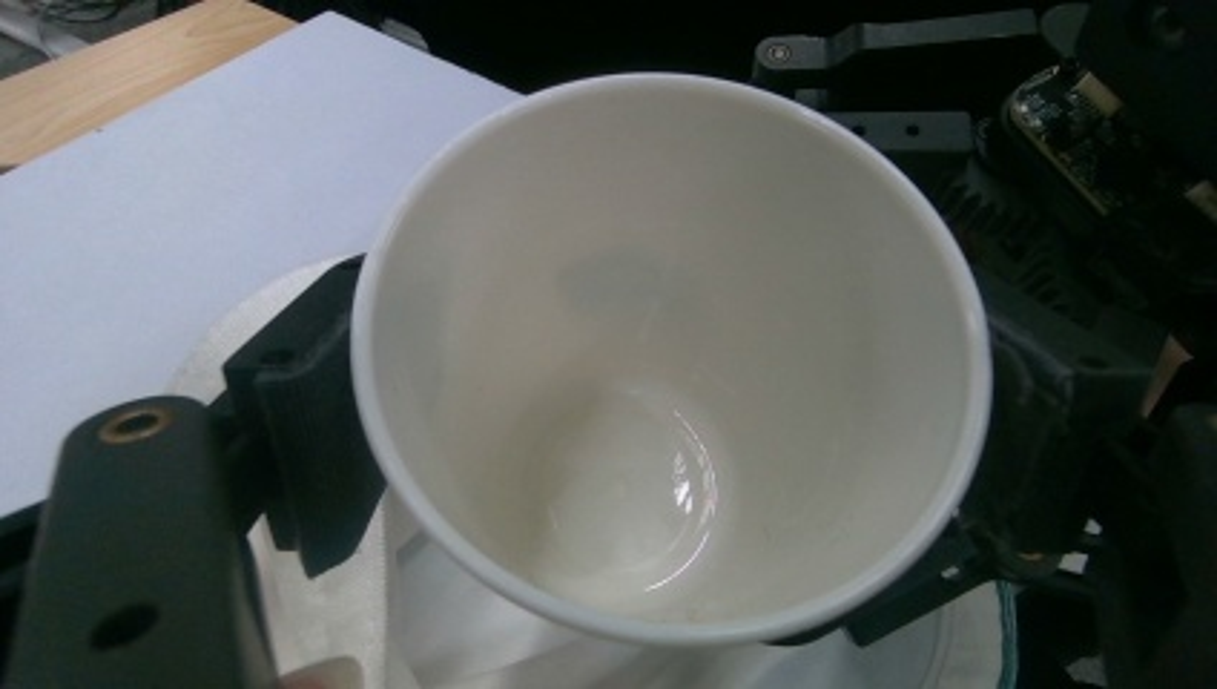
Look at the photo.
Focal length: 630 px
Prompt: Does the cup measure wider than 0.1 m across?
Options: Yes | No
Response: No

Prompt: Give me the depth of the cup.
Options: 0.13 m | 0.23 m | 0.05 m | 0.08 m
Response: 0.13 m

